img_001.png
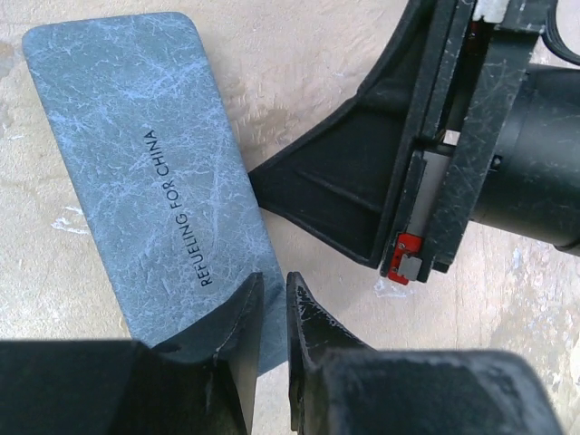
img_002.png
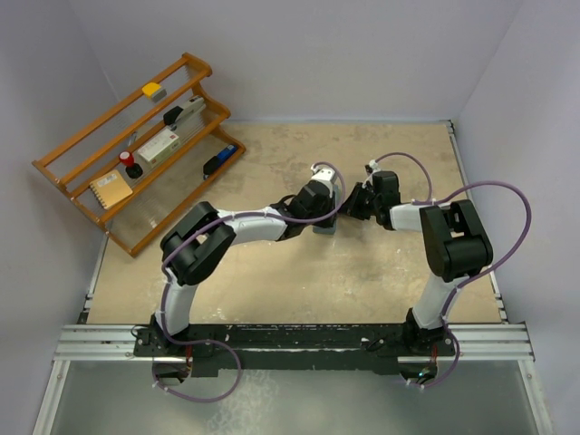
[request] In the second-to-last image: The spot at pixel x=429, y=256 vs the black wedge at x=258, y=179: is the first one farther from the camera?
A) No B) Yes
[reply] A
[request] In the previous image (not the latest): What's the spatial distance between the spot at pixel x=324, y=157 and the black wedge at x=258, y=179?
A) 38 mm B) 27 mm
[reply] A
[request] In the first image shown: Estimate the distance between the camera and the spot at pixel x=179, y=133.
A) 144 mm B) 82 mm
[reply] A
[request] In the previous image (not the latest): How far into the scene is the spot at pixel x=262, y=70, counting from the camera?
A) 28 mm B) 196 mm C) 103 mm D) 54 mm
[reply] B
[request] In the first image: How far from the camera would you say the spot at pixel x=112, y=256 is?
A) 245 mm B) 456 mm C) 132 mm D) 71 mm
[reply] C
